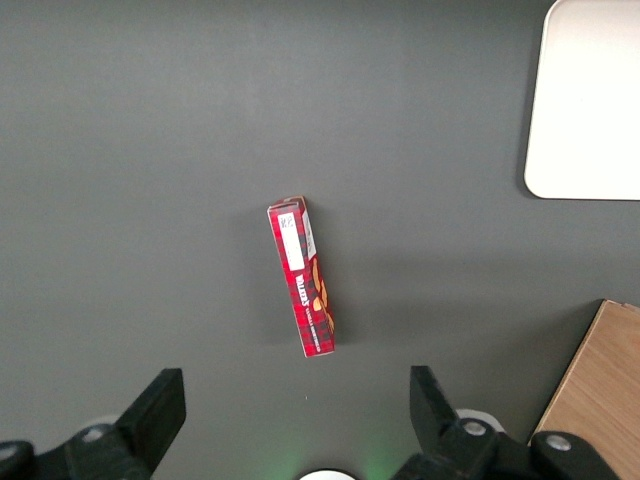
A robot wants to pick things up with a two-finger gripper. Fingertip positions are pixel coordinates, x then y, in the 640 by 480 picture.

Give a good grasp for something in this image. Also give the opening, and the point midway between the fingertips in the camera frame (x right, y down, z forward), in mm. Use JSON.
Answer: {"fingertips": [[283, 283], [322, 275]], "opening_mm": 57, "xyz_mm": [-28, 48, 542]}

